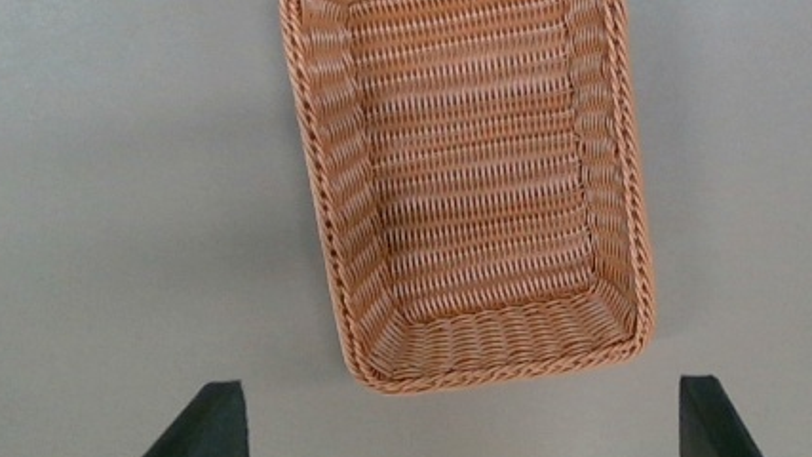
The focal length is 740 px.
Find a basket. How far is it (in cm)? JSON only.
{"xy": [459, 71], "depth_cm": 58.8}
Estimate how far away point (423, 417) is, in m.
0.649
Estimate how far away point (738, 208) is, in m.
0.616
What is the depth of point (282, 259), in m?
0.623
